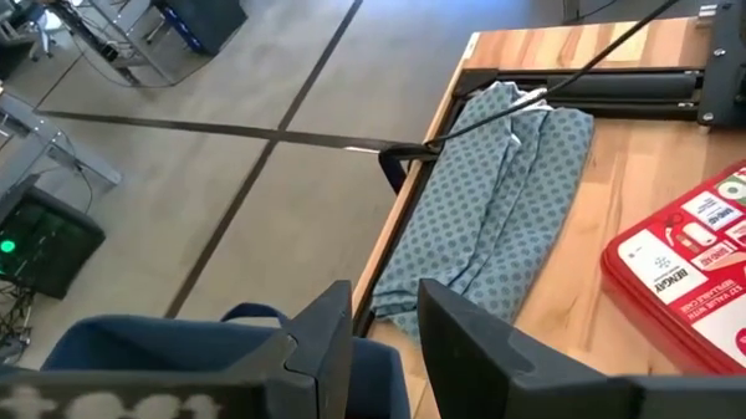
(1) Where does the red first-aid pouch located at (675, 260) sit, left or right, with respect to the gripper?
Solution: The answer is right.
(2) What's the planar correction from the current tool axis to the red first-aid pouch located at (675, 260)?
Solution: Go 0.278 m right and 0.093 m down.
